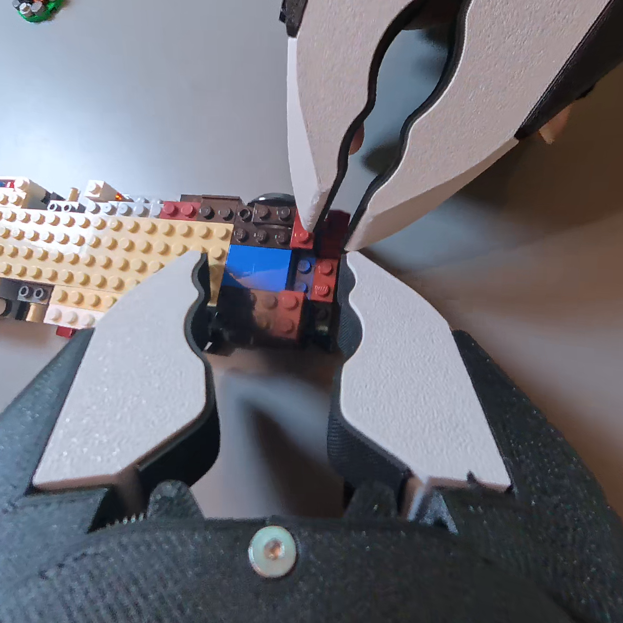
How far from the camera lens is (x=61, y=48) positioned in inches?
8.15

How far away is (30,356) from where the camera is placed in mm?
169

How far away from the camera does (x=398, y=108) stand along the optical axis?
0.166m

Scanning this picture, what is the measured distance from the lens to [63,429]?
6.7cm

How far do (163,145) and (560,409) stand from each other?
0.636 ft

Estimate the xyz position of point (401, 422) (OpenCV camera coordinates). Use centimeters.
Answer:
(1.6, 1.9, 7.5)

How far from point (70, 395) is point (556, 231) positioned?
15.8 cm

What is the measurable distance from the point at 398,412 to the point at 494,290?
89 mm

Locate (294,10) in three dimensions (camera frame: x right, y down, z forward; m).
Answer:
(-0.004, -0.078, 0.095)

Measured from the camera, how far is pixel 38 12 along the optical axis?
0.209m

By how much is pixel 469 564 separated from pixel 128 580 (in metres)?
0.042

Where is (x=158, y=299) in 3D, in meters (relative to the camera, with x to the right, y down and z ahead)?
(-0.040, -0.004, 0.099)

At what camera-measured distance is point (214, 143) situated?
177 millimetres

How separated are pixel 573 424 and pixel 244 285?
0.375 feet

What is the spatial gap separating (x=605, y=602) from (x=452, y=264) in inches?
4.31

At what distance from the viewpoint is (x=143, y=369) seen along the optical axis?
0.079m

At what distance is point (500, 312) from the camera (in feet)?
0.472

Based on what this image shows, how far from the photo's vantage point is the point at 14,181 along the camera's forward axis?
6.51 inches
